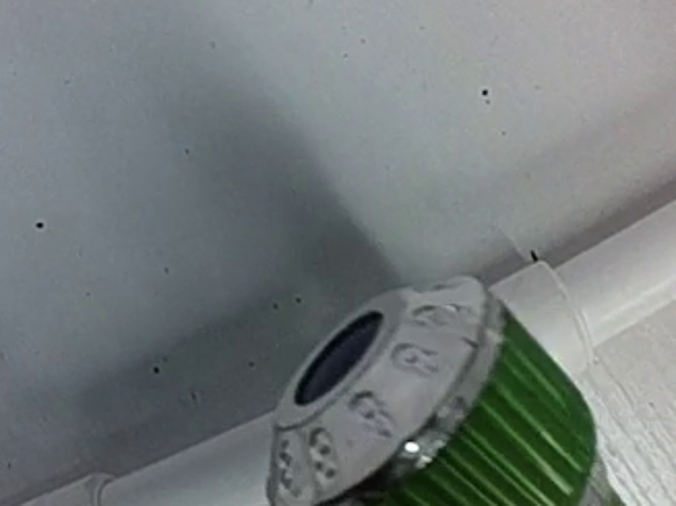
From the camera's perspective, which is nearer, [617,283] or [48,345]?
[617,283]

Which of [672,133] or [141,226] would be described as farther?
[141,226]

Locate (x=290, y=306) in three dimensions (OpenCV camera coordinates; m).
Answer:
(-0.015, 0.017, 0.224)

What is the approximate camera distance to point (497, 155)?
220 mm

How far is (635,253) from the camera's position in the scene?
7.31 inches

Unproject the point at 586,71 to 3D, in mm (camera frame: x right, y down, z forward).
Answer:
(83, -59, 219)

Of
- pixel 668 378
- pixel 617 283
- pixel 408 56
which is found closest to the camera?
pixel 617 283

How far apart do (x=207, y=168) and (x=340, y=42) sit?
0.203 feet

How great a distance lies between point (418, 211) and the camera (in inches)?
8.73

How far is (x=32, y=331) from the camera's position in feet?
0.773

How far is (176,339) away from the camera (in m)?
0.228

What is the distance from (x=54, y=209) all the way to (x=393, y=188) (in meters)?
0.121

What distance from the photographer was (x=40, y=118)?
0.244 metres

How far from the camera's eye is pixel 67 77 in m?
0.244

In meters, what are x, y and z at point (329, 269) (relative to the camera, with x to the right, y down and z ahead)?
(-0.003, 0.005, 0.224)

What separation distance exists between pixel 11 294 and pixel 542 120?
19.5 cm

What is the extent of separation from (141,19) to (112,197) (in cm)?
6.7

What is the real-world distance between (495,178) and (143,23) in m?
0.137

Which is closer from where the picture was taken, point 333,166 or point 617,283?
point 617,283

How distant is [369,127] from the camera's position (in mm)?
227

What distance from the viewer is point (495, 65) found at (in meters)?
0.223

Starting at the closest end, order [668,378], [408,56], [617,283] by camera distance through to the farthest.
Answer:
[617,283] < [668,378] < [408,56]

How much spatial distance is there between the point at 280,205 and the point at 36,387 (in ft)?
0.360
